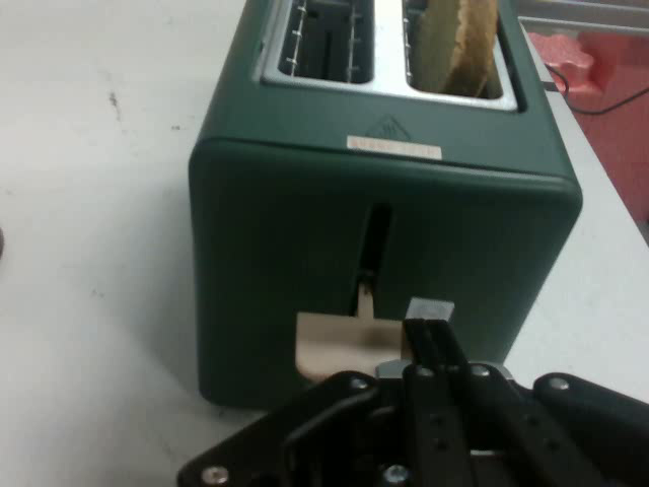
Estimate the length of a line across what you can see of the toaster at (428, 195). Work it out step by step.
Actual span: about 12.3 cm
Endpoints: (191, 206), (579, 189)
Apparent span = sqrt((579 - 191)^2 + (206 - 189)^2) = 388 px
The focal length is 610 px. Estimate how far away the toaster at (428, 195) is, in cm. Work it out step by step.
Depth = focal length * actual span / apparent span = 610 * 12.3 / 388 = 19.3 cm
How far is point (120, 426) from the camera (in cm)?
28.2
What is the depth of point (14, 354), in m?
0.303
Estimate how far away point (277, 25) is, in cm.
24.8
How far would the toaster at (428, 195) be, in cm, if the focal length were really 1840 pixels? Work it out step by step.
Depth = focal length * actual span / apparent span = 1840 * 12.3 / 388 = 58.3 cm
